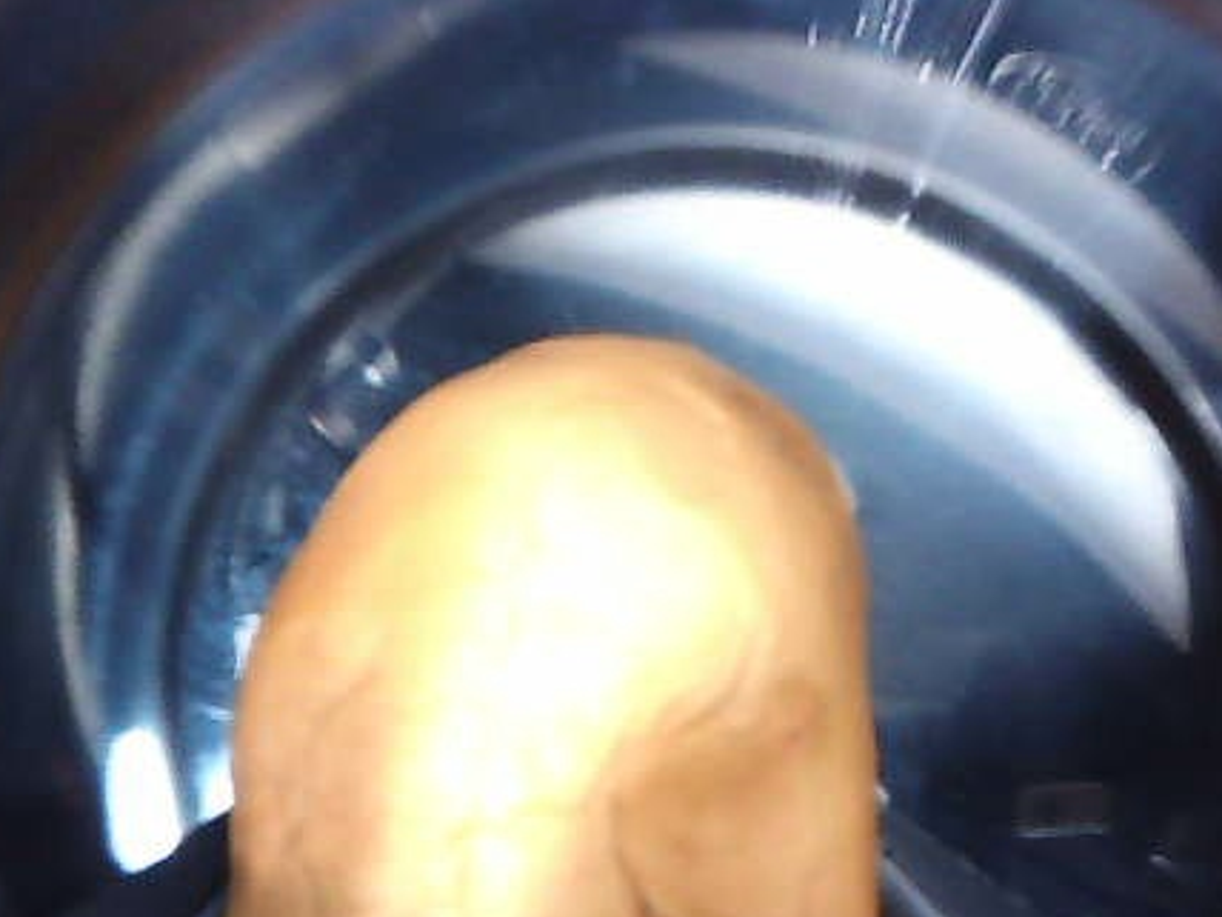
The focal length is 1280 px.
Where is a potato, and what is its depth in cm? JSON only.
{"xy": [555, 881], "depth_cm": 8.2}
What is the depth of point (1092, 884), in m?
0.177
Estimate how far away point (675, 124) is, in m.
0.172
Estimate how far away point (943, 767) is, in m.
0.181
